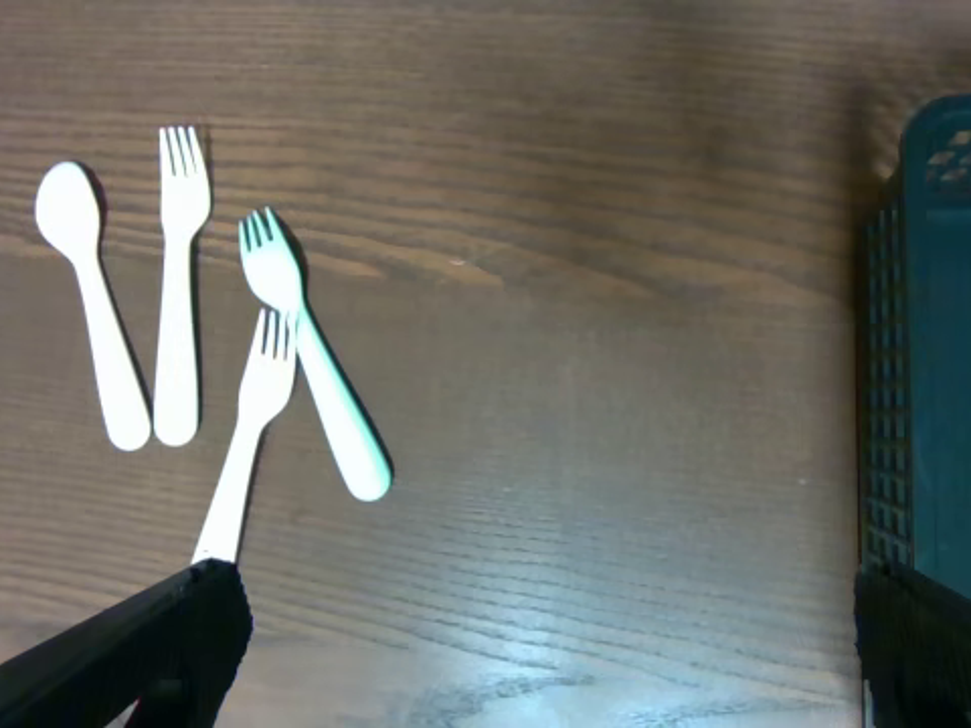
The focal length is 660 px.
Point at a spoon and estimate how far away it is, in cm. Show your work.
Location: (67, 215)
Edge pixels: (55, 163), (126, 450)
Size in the image = sqrt((126 - 55)^2 + (450 - 163)^2) = 296 px
True size: about 16.1 cm
Distance = focal length * true size / size in the image = 660 * 16.1 / 296 = 35.9 cm
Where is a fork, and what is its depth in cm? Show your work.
Location: (185, 180)
Edge pixels: (178, 444), (186, 128)
Size in the image = sqrt((186 - 178)^2 + (444 - 128)^2) = 316 px
True size: about 16.7 cm
Distance = focal length * true size / size in the image = 660 * 16.7 / 316 = 34.9 cm
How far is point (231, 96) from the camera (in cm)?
34.8
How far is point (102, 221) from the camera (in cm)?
34.9
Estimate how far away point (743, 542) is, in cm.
30.5
